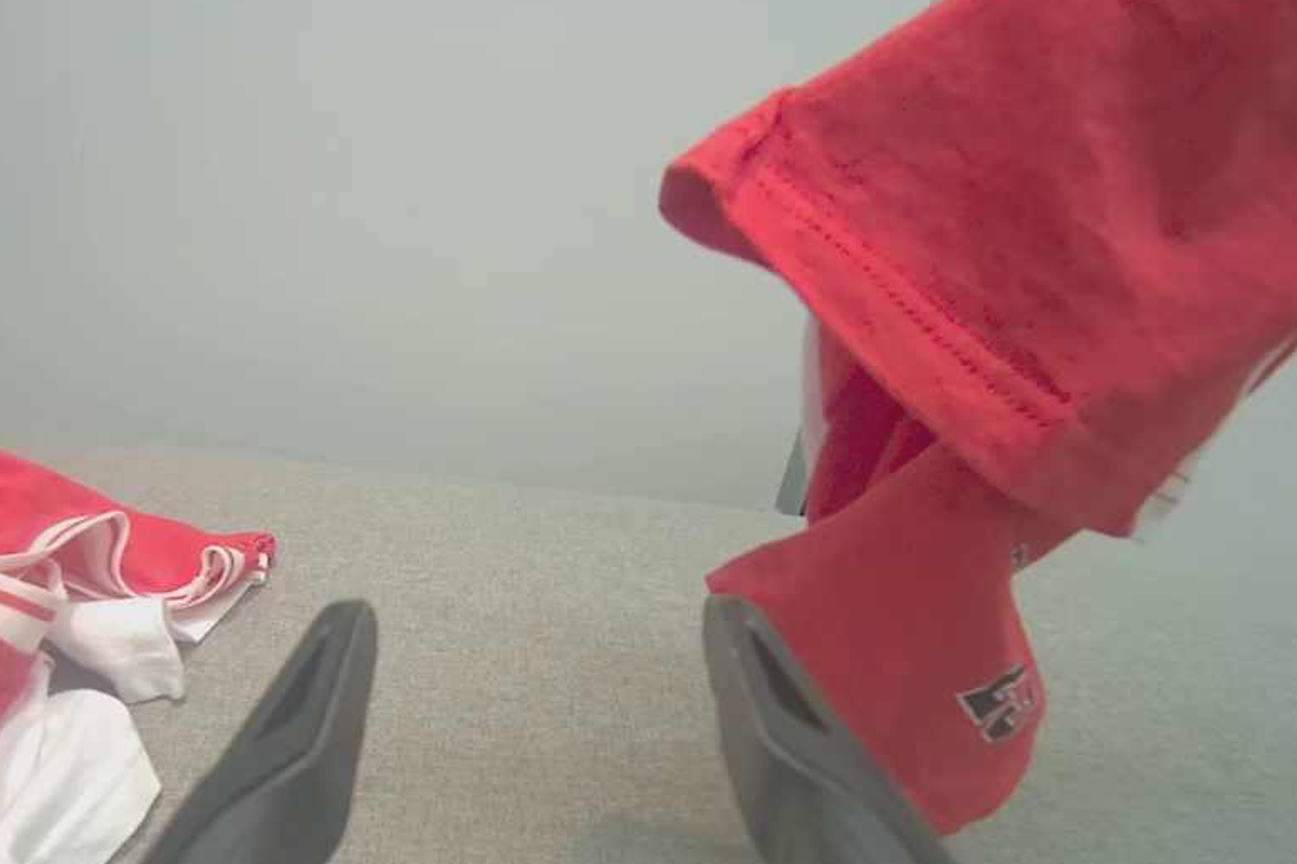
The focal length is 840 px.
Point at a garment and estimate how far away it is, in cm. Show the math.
Position in the image: (989, 378)
Opposite edges: (854, 57), (1275, 371)
Span in the image = sqrt((1275 - 854)**2 + (371 - 57)**2) = 525 px
Real span ~ 9.0 cm
Depth = focal length * real span / span in the image = 840 * 9.0 / 525 = 14.4 cm
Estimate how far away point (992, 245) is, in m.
0.145
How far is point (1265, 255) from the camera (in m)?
0.136
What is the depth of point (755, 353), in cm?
70.1
